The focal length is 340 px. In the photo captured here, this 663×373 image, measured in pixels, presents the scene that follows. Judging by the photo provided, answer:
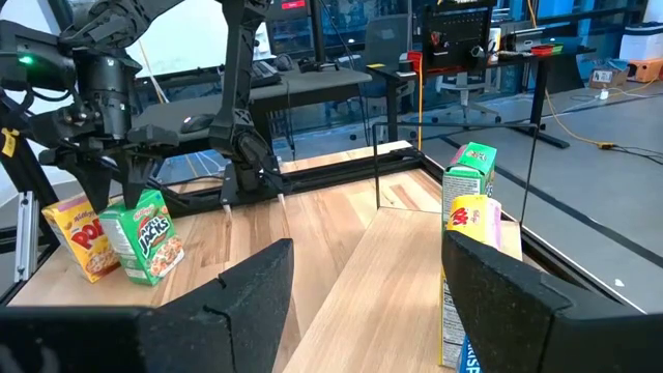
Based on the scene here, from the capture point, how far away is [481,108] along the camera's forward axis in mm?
3643

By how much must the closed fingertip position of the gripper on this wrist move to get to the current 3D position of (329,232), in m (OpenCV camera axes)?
(-0.023, 0.058, 0.454)

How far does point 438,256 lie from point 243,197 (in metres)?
0.414

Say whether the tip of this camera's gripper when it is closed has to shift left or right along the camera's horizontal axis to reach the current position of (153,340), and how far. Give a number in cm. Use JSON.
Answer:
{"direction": "left", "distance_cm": 3.2}

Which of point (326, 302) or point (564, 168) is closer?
point (326, 302)

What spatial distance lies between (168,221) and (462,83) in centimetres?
350.4

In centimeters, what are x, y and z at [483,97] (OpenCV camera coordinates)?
(184.6, -112.5, 423.7)

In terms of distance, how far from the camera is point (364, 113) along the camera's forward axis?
376.8 cm

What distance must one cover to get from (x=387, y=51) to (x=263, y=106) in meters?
2.641

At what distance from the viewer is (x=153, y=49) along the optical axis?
9.928 feet

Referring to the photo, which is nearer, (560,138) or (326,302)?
(326,302)

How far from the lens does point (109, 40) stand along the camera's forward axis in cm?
42.5

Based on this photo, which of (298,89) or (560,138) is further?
(560,138)

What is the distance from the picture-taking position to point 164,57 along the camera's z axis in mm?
3076

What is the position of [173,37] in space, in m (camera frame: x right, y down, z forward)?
(-1.489, -1.353, 3.028)

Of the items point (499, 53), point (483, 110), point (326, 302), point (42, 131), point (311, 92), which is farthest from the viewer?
point (483, 110)

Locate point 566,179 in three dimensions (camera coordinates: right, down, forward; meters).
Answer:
(1.651, -0.051, 2.408)

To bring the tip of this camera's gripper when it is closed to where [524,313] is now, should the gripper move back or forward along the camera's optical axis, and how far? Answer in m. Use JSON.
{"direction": "back", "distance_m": 0.044}

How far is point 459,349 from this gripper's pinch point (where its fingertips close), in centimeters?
21.0

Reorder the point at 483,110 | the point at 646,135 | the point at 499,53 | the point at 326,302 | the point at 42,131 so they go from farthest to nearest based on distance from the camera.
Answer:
the point at 483,110 → the point at 646,135 → the point at 499,53 → the point at 42,131 → the point at 326,302

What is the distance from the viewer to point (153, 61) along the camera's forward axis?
3069mm

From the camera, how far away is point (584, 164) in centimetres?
260.0

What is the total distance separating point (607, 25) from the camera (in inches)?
171.64

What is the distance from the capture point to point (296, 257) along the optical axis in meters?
0.514

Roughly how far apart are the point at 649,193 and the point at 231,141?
267.2 centimetres

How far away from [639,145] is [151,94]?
14.137ft

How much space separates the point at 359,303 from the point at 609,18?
576.9 cm
